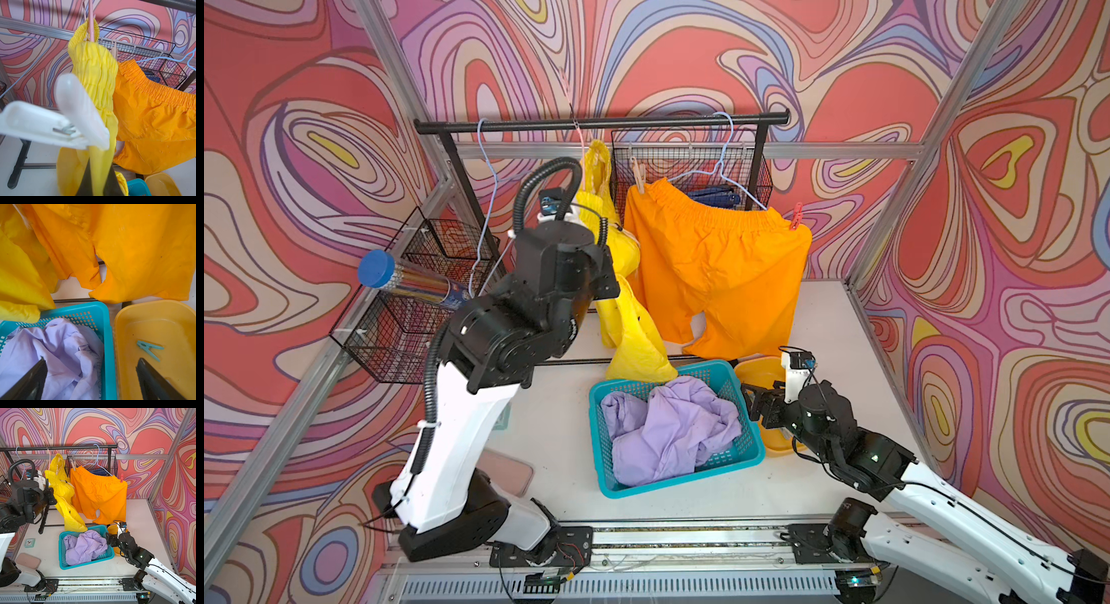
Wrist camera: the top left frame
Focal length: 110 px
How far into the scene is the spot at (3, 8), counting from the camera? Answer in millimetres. approximately 401 mm
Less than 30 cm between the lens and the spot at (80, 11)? no
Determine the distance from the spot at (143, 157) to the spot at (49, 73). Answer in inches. approximately 23.9 in
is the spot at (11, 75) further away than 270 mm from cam yes
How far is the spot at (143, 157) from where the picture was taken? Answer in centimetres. approximately 49.6 cm
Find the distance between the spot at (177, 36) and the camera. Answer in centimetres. approximately 50.2 cm
